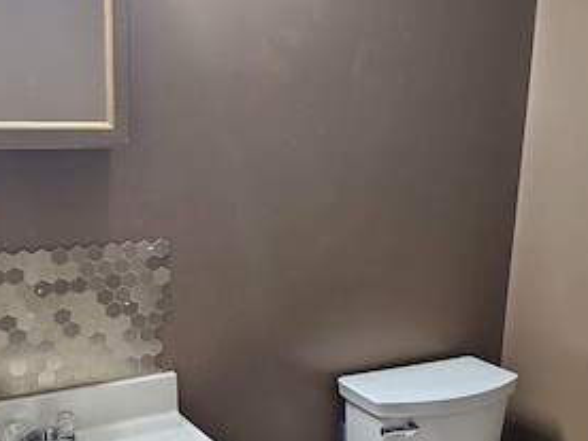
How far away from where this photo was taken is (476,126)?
2.26m

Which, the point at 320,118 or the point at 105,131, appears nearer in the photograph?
the point at 105,131

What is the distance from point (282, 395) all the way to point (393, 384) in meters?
0.26

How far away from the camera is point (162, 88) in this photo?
180 centimetres

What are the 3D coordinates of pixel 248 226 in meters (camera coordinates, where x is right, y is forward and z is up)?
(-0.10, 1.96, -0.02)

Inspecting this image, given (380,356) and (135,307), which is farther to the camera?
(380,356)

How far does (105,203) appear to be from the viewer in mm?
1776

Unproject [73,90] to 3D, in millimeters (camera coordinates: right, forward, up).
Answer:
(-394, 1642, 230)

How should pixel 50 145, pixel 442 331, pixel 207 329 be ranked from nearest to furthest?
pixel 50 145, pixel 207 329, pixel 442 331

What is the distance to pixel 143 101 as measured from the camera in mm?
1786

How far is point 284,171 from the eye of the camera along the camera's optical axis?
1985mm

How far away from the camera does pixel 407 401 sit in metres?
2.00

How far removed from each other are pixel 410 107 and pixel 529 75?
1.27 ft

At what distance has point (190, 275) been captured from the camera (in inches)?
74.8

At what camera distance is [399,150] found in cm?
214

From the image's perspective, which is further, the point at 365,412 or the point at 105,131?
the point at 365,412

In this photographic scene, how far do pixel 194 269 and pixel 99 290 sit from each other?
0.69 feet

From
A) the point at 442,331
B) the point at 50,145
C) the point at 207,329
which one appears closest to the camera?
the point at 50,145

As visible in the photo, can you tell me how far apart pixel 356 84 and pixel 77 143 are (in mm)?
693

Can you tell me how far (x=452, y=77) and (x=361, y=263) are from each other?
0.50m

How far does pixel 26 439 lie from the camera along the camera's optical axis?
1.69 meters

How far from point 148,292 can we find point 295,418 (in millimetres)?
508

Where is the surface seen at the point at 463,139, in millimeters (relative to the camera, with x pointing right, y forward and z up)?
(420, 2245, 198)
